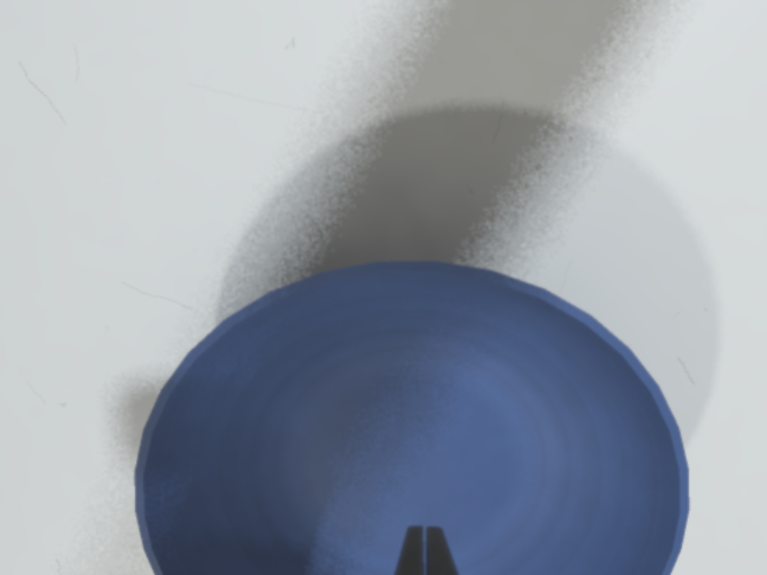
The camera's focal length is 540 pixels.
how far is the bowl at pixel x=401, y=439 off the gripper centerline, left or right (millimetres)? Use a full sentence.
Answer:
For the fingers to line up with the bowl, the hand should shift 7 mm to the left.
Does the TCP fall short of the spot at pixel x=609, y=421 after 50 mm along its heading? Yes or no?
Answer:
Yes
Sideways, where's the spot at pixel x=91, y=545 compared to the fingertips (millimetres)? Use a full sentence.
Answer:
I need to move sideways to line up with the spot at pixel x=91, y=545, and the move is 144 mm to the left.
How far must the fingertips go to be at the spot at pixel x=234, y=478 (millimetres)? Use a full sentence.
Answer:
The distance separating the spot at pixel x=234, y=478 from the fingertips is 127 mm.
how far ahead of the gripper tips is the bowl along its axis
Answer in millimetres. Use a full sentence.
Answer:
The axial distance from the jaws to the bowl is 104 mm.
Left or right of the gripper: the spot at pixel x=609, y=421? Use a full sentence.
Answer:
The lateral correction needed for the spot at pixel x=609, y=421 is to the right.
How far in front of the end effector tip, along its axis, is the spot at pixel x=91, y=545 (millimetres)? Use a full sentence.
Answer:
Looking down the gripper's axis, the fingertips are behind the spot at pixel x=91, y=545 by 107 mm.
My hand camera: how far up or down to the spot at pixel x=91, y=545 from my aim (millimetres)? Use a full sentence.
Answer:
Relative to where the jaws point in the wrist view, the spot at pixel x=91, y=545 is 95 mm down.
